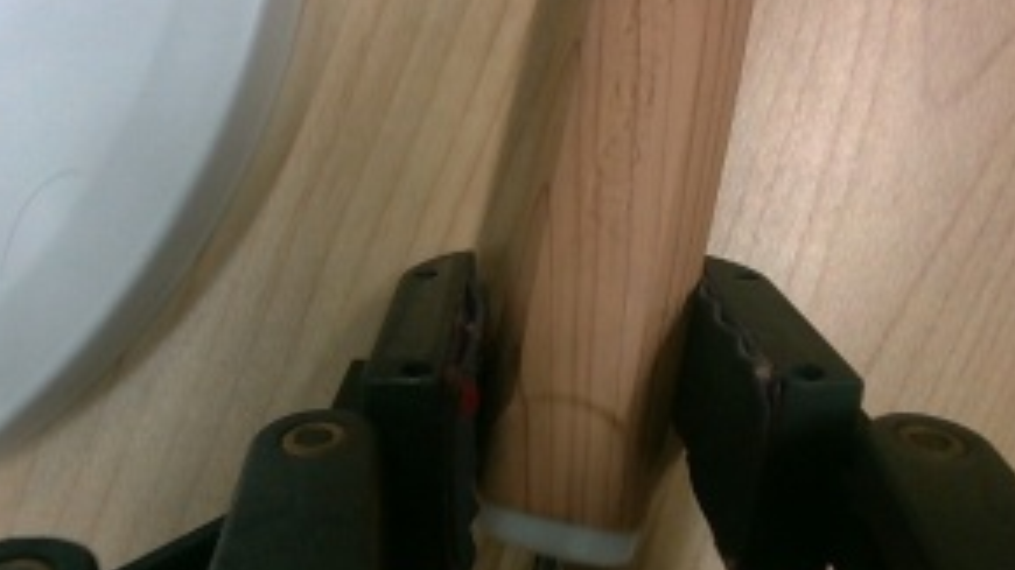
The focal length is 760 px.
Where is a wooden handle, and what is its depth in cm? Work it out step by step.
Pixel: (614, 232)
Edge pixels: (540, 192), (708, 226)
Size in pixels = √((708 - 540)² + (226 - 192)²) = 171 px
Actual size ≈ 2.0 cm
Depth = focal length × actual size / size in pixels = 760 × 2.0 / 171 = 8.9 cm
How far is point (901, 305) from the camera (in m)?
0.11
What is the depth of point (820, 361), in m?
0.07
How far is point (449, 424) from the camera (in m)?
0.07
